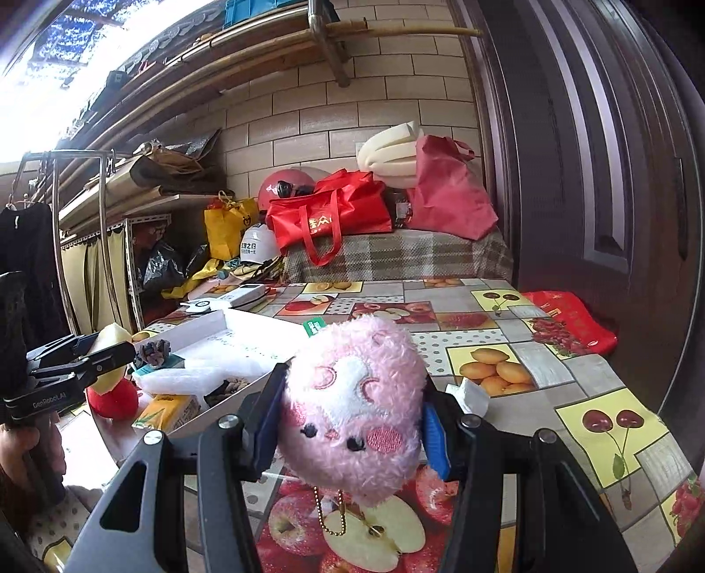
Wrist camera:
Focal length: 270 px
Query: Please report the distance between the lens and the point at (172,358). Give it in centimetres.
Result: 31.3
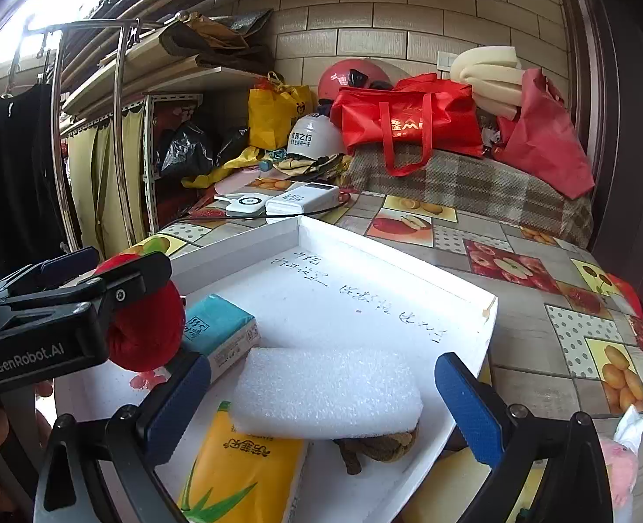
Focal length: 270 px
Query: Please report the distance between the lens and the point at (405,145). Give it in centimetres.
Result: 61.9
